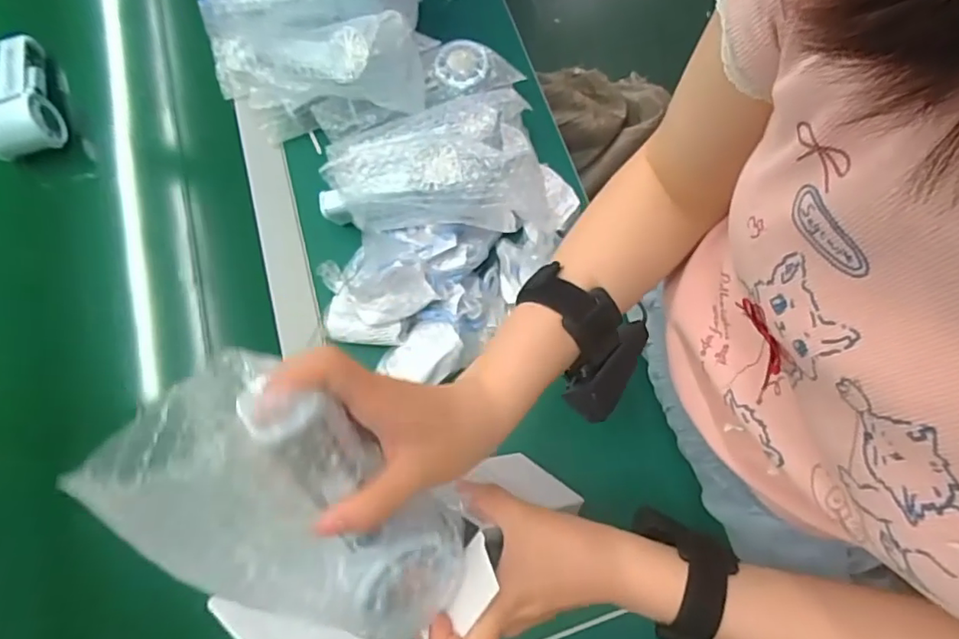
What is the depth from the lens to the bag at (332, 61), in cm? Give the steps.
Opposite edges: (223, 88), (421, 59)
True size across the line of sight ≈ 20.6 cm
Size in the image = √((421 - 223)² + (88 - 59)²) = 200 px
Focal length ≈ 560 px
Depth = focal length · true size / size in the image = 560 · 20.6 / 200 = 57.7 cm
